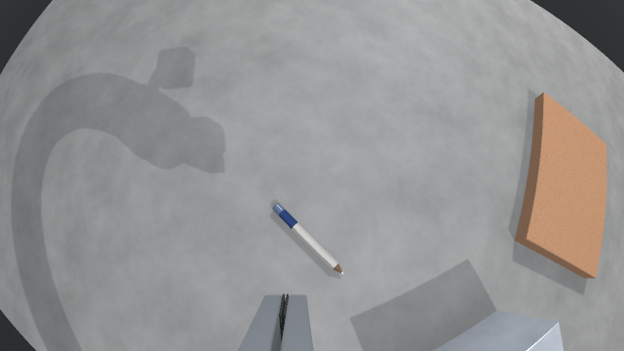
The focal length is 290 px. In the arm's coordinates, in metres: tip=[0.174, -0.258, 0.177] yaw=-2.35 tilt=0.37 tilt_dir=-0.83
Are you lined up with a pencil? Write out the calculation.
Pencil: at (307, 238)
Spot straight below the gripper: (296, 278)
Gap right in the picture ≈ 0.011 m
Gap up in the picture ≈ 0.036 m
Picture right, in the arm's axes = (cos(yaw), sin(yaw)) = (cos(-2.35), sin(-2.35)) = (-0.703, -0.711)
Picture up, in the arm's axes = (-sin(yaw), cos(yaw)) = (0.711, -0.703)
Move = gap right · picture right + gap up · picture up = 0.011 · (-0.703, -0.711) + 0.036 · (0.711, -0.703) = (0.018, -0.033) m
New position = tip + move = (0.174, -0.258) + (0.018, -0.033) = (0.192, -0.291) m
Distance to move = √(0.018² + (-0.033)²) = 0.038 m
Lined up (within 0.02 m)? 0.038 ≥ 0.02, so no
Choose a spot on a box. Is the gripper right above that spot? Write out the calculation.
Box: at (565, 190)
Spot straight below the gripper: (296, 278)
Gap right in the picture ≈ 0.320 m
Gap up in the picture ≈ 0.067 m
Picture right, in the arm's axes = (cos(yaw), sin(yaw)) = (cos(-2.35), sin(-2.35)) = (-0.703, -0.711)
Picture up, in the arm's axes = (-sin(yaw), cos(yaw)) = (0.711, -0.703)
Move = gap right · picture right + gap up · picture up = 0.320 · (-0.703, -0.711) + 0.067 · (0.711, -0.703) = (-0.177, -0.275) m
New position = tip + move = (0.174, -0.258) + (-0.177, -0.275) = (-0.003, -0.533) m
Distance to move = √((-0.177)² + (-0.275)²) = 0.327 m
Lined up (within 0.02 m)? 0.327 ≥ 0.02, so no
